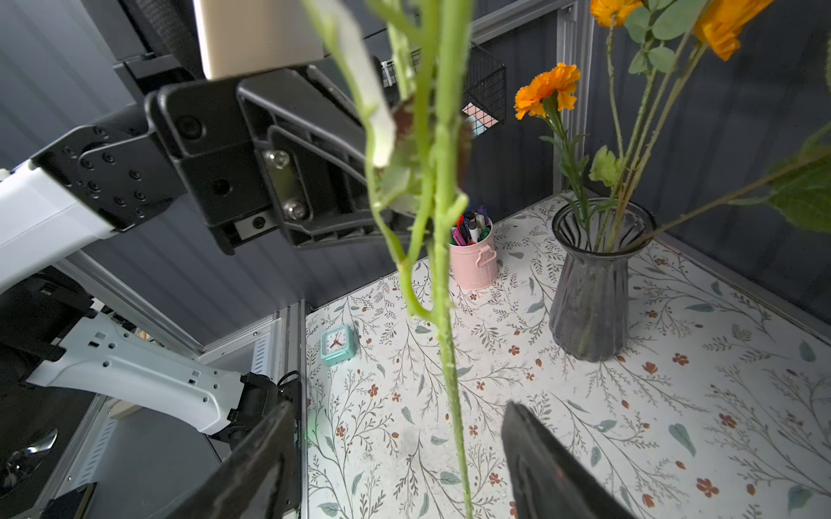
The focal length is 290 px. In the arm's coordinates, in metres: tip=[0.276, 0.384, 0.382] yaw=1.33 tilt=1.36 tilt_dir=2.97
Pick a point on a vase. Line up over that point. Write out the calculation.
Vase: pixel (590, 307)
Where the gripper would land: below the picture
Error right in the picture ≈ 0.175 m
Error up in the picture ≈ 0.210 m
Picture right, in the arm's axes = (cos(yaw), sin(yaw)) = (cos(1.33), sin(1.33)) = (0.238, 0.971)
Picture up, in the arm's axes = (-sin(yaw), cos(yaw)) = (-0.971, 0.238)
Move = error right × picture right + error up × picture up = 0.175 × (0.238, 0.971) + 0.210 × (-0.971, 0.238) = (-0.162, 0.220) m
Goal = tip + move = (0.276, 0.384) + (-0.162, 0.220) = (0.114, 0.604) m
Distance to move = √((-0.162)² + 0.220²) = 0.273 m
Lined up to begin with (within 0.02 m)? 0.273 ≥ 0.02, so no
